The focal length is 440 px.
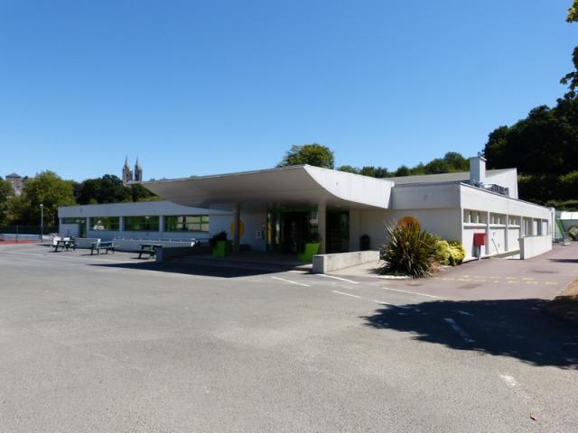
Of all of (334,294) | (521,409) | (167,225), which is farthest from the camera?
(167,225)

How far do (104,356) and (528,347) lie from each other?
594cm

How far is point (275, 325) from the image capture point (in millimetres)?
7727

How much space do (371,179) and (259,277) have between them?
771 centimetres

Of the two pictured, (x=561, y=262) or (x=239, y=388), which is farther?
(x=561, y=262)

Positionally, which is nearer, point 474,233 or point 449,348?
point 449,348

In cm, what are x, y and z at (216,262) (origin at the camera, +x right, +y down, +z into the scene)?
(-355, 227, 2144)

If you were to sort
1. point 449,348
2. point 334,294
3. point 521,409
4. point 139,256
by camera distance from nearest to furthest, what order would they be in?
point 521,409, point 449,348, point 334,294, point 139,256

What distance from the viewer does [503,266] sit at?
18781mm

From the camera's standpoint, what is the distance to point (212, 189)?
64.5 feet

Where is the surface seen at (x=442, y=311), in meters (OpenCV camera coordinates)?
(3.24, 2.01, 9.29)

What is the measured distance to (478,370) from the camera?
5305mm

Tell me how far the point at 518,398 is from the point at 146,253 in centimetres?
2467

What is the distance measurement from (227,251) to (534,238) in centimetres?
1790

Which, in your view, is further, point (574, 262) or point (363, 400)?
point (574, 262)

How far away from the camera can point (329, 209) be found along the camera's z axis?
24.4m

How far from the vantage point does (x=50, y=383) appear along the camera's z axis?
468 cm

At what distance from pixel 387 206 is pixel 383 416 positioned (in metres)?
18.4

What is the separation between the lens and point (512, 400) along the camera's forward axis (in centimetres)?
434

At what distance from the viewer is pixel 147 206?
37688 millimetres

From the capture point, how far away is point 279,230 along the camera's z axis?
25.8 meters

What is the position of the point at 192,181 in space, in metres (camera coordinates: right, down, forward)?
(-4.23, -1.53, 19.33)

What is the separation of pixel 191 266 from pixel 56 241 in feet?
65.9
